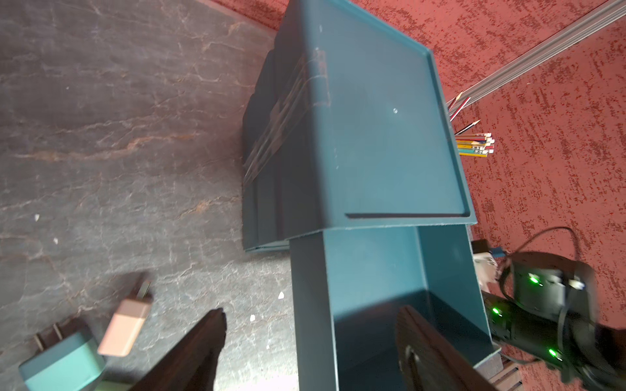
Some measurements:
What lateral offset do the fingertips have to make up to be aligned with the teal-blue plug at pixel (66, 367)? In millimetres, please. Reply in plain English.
Lining my fingers up with the teal-blue plug at pixel (66, 367) takes a sideways move of 221 mm to the left.
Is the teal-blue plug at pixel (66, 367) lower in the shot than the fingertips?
Yes.
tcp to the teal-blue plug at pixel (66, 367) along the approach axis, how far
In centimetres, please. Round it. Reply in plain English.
The approach-axis offset between the TCP and the teal-blue plug at pixel (66, 367) is 5 cm.
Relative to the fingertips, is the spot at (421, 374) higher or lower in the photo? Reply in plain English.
In the photo, the spot at (421, 374) appears lower than the fingertips.
